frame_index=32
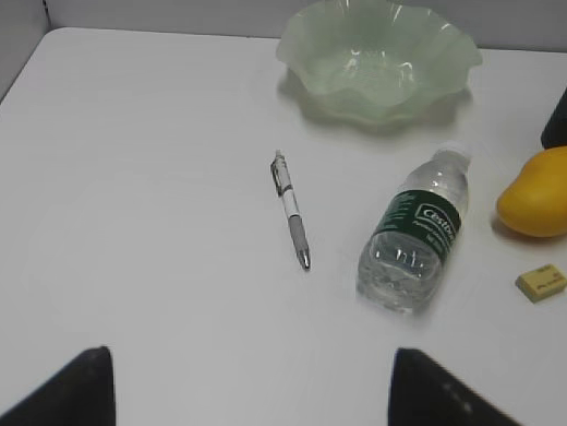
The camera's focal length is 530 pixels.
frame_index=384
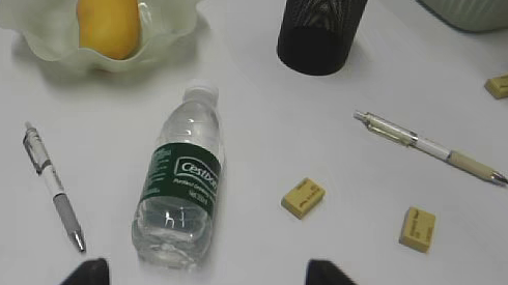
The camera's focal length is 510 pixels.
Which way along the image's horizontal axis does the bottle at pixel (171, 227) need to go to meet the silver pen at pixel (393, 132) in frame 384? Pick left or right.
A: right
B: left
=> A
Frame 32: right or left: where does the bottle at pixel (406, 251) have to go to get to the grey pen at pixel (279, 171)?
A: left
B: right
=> A
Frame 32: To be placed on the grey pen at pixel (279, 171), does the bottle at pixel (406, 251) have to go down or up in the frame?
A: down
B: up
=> B
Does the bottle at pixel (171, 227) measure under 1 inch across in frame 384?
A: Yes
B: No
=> B
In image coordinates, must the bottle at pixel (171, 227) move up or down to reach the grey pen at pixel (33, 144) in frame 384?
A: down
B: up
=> B
